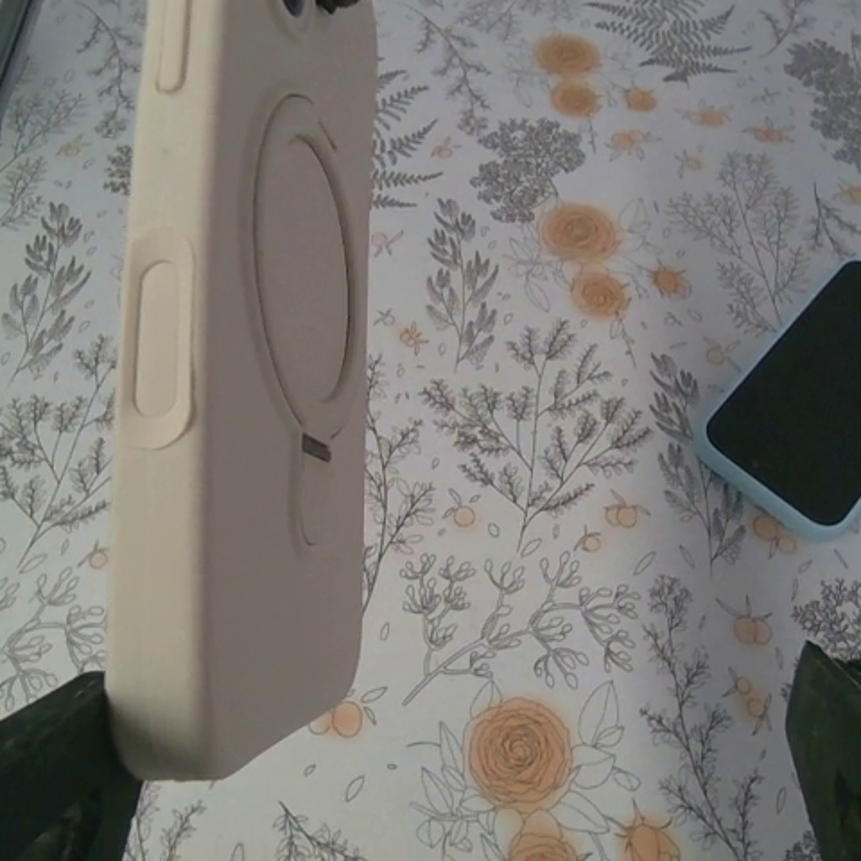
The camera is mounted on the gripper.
Input: If the image gets a direction arrow showing which way the phone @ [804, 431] must move to reach the gripper, does it point right or left?
Output: left
Input: Pushing the phone rightward: does that bring it nearer the image centre?
Output: no
Input: For a person standing where the camera is and facing the same way, which hand, left or right, is nearer to the pale blue case @ [809, 530]?
Output: right
